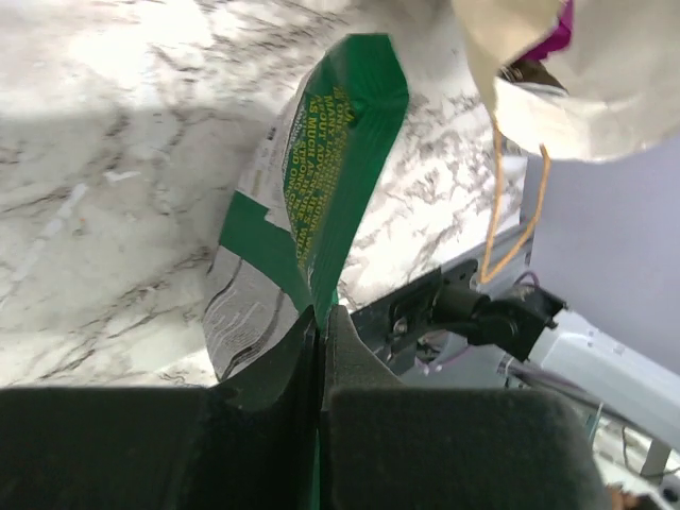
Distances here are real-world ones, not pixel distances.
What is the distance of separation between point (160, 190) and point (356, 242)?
0.666 feet

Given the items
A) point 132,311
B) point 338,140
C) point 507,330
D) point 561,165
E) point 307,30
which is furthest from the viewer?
point 561,165

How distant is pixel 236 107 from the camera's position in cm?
28.7

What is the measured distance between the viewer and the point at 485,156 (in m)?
0.565

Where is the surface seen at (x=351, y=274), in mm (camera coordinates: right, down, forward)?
(7, 14, 424)

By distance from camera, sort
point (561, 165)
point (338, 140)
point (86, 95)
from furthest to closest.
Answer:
point (561, 165)
point (86, 95)
point (338, 140)

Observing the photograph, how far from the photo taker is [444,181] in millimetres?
507

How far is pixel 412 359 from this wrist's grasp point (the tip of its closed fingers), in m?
0.440

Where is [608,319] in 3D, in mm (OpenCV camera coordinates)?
(449, 99, 701)

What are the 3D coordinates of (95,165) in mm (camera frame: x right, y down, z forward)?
(-141, -54, 234)

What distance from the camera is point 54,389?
3.4 centimetres

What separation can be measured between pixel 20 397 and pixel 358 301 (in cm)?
41.5

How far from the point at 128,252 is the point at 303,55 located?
19.1 cm

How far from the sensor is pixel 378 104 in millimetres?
105

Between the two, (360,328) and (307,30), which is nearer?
(307,30)

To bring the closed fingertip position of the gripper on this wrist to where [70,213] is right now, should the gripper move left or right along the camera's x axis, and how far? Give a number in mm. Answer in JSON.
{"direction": "left", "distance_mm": 146}

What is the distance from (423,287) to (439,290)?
31mm

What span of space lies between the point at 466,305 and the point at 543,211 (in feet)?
1.070

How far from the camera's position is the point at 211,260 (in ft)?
0.996

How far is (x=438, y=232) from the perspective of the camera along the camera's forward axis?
0.527 m

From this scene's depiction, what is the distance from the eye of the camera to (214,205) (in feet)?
0.966

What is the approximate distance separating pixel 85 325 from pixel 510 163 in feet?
1.926

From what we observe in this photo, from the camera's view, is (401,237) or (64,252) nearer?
(64,252)

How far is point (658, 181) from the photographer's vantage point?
59.9cm

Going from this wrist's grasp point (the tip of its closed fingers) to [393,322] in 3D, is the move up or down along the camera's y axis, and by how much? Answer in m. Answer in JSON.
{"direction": "down", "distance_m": 0.055}

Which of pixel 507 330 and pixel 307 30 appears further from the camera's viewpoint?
pixel 507 330

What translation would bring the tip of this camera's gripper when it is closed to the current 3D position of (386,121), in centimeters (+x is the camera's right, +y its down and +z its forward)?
(1.8, -5.4, -4.4)
